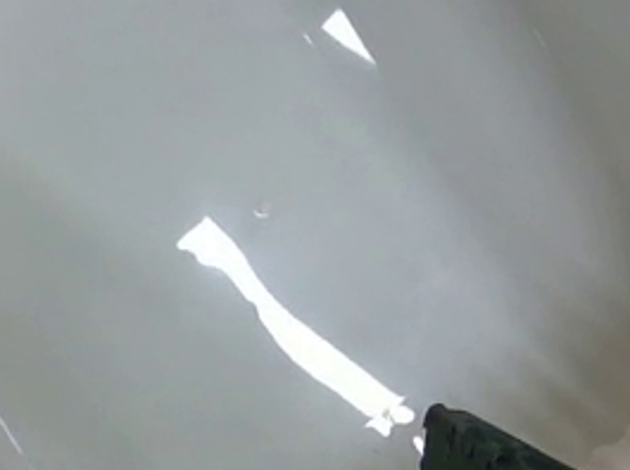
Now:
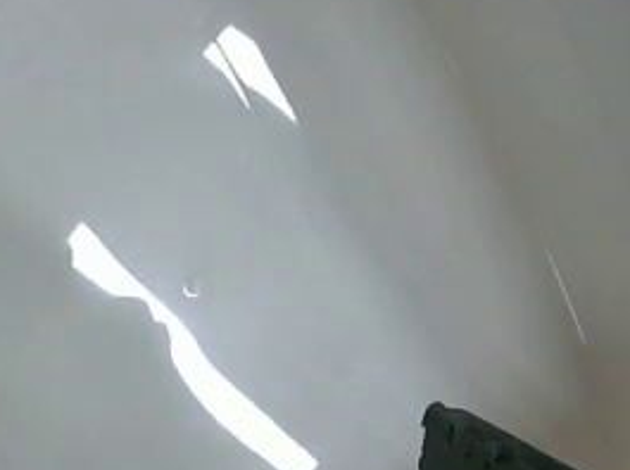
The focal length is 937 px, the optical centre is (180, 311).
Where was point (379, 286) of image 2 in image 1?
[443, 201]
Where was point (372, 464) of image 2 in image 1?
[445, 370]
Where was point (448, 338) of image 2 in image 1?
[515, 248]
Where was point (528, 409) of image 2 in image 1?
[602, 315]
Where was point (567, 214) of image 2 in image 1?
[628, 118]
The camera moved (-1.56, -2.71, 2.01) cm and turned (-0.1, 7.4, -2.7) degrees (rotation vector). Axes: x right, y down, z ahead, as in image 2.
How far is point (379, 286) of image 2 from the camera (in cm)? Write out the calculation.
Same point in image 1: (443, 201)
Lens distortion: small
With the camera's turn undone = (443, 201) rotated by (0.1, -7.4, 2.7) degrees = (321, 212)
Disparity in y = 212 - 286 = -74 px
Pixels from centre = 212 - 311 = -99 px
Depth = (focal length × move down - pixels from centre × move ahead) / disparity = (937 × (-2.71) - (-99) × 2.01) / (-74) = (-2539.27 - (-198.99)) / (-74) = -2340.28 / (-74) = 31.6 cm
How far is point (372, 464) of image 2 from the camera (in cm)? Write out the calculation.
Same point in image 1: (445, 370)
Lens distortion: small
With the camera's turn undone = (445, 370) rotated by (0.1, -7.4, 2.7) degrees = (315, 376)
Disparity in y = 376 - 464 = -88 px
Pixels from centre = 376 - 311 = 65 px
Depth = (focal length × move down - pixels from centre × move ahead) / disparity = (937 × (-2.71) - 65 × 2.01) / (-88) = (-2539.27 - 130.65) / (-88) = -2669.92 / (-88) = 30.3 cm
